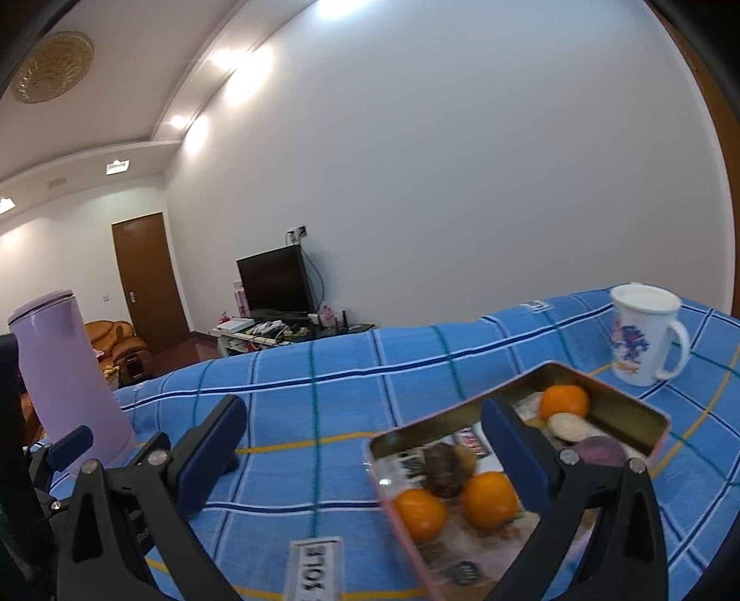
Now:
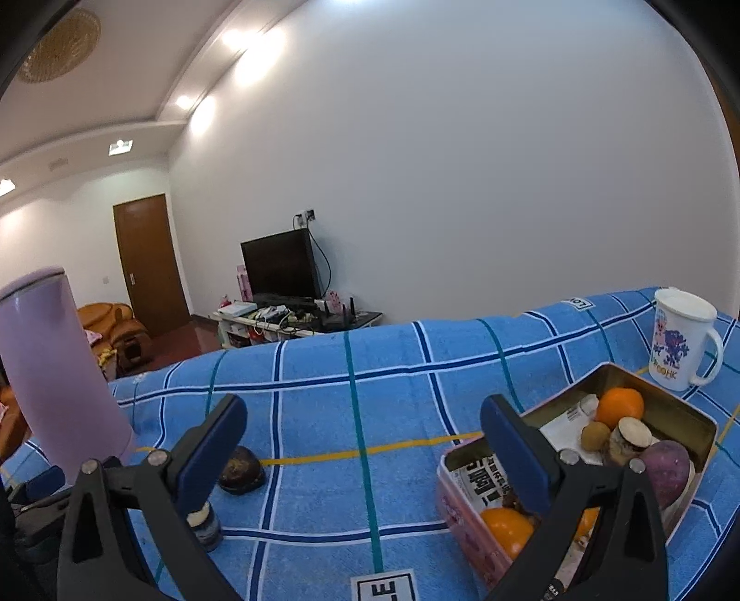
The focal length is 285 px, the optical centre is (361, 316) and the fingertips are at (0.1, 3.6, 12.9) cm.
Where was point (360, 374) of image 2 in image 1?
[320, 377]
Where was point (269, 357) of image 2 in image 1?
[247, 364]
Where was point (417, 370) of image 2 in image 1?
[370, 373]
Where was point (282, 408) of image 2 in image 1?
[255, 407]
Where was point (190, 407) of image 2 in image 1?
[181, 408]
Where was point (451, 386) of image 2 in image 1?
[401, 386]
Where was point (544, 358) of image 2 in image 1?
[492, 359]
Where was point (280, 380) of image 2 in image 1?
[255, 383]
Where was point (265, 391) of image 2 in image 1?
[243, 392]
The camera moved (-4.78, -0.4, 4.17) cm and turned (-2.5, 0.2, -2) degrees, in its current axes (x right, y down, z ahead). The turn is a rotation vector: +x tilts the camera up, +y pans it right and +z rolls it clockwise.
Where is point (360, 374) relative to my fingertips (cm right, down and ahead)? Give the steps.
Same point in image 1: (320, 377)
Lens distortion: small
With the camera's turn undone = (320, 377) rotated by (2.5, -0.2, 2) degrees = (317, 363)
Shift in x = 317 - 360 = -43 px
Pixels from centre = 317 - 361 = -44 px
Depth = (focal length · move right - pixels from centre · move ahead) / shift = (285 · (-4.78) - (-44) · 4.17) / (-43) = (-1362.3 - (-183.48)) / (-43) = -1178.82 / (-43) = 27.4 cm
Right of the camera = (x - centre x) · depth / focal length = (360 - 361) · 27.4 / 285 = -0.1 cm
Down from the camera = (y - centre y) · depth / focal length = (374 - 316) · 27.4 / 285 = 5.6 cm
From the fingertips = (right, down, depth) - fingertips = (-0.1, 5.6, 27.4) - (0.1, 3.6, 12.9) = (-0.2, 2.0, 14.5) cm
Is that point where the fingertips would close? no
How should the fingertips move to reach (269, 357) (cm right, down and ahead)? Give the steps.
Same point in image 1: (247, 364)
Lens distortion: too large to triangulate
Depth by eye ≈ 29.8 cm
Right of the camera ≈ -10.0 cm
Down from the camera ≈ 4.4 cm
From the fingertips = (right, down, depth) - fingertips = (-10.0, 4.4, 29.8) - (0.1, 3.6, 12.9) = (-10.1, 0.8, 16.9) cm
Is that point where the fingertips would close? no
